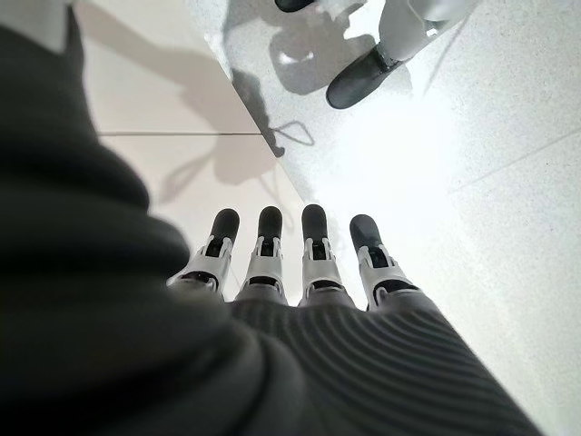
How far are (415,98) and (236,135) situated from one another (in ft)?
1.186

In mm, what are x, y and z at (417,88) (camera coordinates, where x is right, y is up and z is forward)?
(280, 247, 502)

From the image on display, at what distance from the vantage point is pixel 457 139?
0.512m

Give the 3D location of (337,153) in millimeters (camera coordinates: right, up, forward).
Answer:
(146, 141, 563)

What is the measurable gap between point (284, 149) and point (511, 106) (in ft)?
1.380

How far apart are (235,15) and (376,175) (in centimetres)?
42.6

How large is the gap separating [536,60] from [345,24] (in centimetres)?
33.7

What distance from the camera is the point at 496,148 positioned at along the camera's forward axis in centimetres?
50.3

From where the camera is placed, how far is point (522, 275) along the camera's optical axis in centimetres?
55.8

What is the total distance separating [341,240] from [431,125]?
0.288m

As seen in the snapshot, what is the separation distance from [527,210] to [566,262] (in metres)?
0.145

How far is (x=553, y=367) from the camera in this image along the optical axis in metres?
0.595

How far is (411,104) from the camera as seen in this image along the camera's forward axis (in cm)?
51.1

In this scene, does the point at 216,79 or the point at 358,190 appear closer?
the point at 216,79

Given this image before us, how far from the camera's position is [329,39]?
0.506 m

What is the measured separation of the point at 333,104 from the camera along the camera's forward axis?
0.523 meters

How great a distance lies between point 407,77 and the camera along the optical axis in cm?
49.9

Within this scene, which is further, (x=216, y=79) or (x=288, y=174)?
(x=288, y=174)

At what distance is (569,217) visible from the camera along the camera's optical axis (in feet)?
1.667

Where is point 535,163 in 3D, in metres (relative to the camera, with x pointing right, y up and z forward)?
(0.503, 0.106, 0.496)
